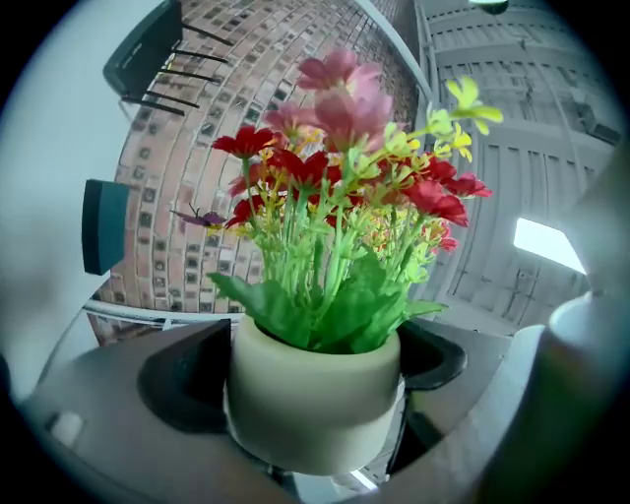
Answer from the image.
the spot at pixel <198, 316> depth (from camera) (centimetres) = 45.4
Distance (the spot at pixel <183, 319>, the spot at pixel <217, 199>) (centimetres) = 45.4
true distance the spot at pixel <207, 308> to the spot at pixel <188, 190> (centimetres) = 46.1
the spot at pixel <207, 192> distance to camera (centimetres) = 41.7
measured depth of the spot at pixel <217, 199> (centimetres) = 44.2
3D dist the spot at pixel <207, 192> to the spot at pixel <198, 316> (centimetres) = 45.8
